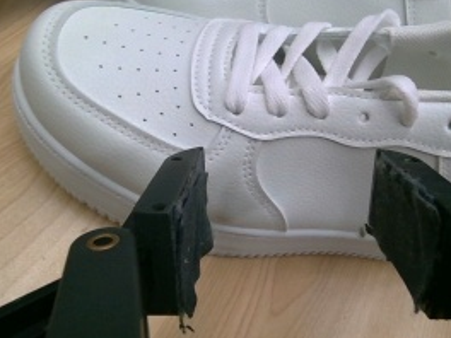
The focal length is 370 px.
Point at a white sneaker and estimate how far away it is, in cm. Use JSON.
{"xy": [146, 82], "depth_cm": 14.6}
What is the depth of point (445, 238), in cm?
7.5
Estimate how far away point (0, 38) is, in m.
0.20
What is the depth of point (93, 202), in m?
0.16
